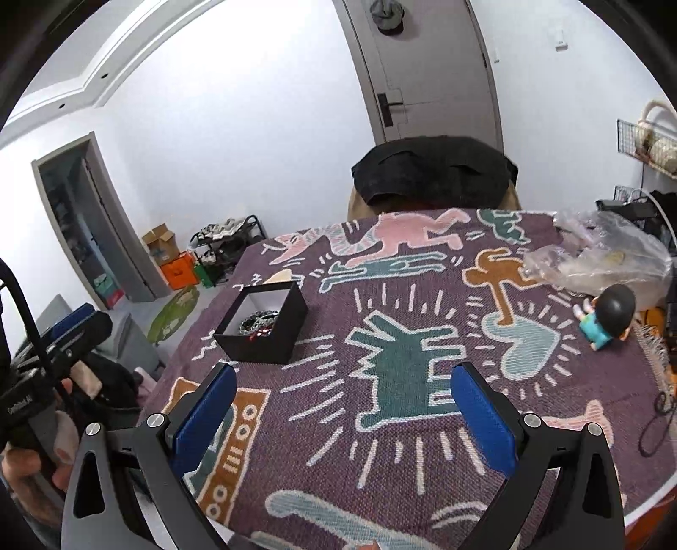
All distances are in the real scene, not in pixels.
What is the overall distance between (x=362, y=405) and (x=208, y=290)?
2.338 meters

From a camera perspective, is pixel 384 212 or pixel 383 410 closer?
pixel 383 410

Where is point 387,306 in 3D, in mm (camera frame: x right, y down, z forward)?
(67, 23, 388)

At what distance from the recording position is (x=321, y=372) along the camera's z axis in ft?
1.060

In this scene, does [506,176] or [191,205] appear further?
[191,205]

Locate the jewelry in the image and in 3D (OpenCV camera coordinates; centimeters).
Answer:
[259,324], at (-12.9, 5.1, 38.8)

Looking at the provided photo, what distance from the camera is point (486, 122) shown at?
4.151 feet

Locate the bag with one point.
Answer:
(605, 258)

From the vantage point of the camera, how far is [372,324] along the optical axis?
14.46 inches

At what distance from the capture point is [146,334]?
6.331ft

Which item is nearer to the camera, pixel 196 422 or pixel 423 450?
pixel 196 422

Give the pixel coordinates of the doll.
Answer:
(605,317)

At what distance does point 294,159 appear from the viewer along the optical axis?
65.02 inches

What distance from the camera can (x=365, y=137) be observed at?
4.926 ft

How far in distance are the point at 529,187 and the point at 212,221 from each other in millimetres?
2410

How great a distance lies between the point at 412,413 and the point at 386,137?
1679mm

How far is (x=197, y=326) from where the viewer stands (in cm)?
45.0

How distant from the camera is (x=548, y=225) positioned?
16.74 inches

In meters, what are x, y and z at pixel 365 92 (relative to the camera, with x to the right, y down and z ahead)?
(0.146, -1.250, 1.291)

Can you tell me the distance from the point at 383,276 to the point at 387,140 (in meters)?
1.428
